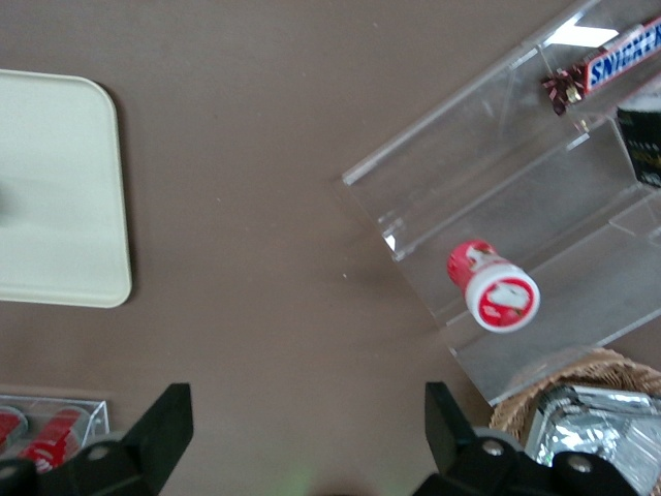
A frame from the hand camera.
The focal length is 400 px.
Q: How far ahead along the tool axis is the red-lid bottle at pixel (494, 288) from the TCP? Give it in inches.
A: 6.2 in
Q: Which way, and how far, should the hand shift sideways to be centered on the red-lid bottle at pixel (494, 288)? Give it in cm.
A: Right 13.3 cm
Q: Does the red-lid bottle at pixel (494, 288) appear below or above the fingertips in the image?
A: Above
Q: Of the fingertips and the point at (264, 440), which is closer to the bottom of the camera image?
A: The point at (264, 440)
